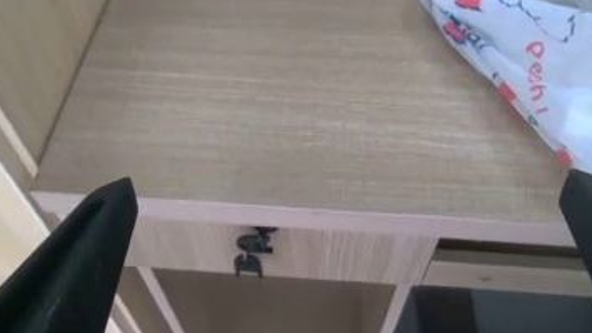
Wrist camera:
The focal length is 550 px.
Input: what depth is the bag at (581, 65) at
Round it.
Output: approx. 38 cm
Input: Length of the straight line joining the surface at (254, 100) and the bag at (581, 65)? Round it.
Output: approx. 24 cm
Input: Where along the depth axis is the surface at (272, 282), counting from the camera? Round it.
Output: approx. 100 cm
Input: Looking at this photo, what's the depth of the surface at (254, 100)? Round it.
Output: approx. 46 cm
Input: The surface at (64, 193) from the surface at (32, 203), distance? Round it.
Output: approx. 4 cm
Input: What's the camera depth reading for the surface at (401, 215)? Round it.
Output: approx. 39 cm
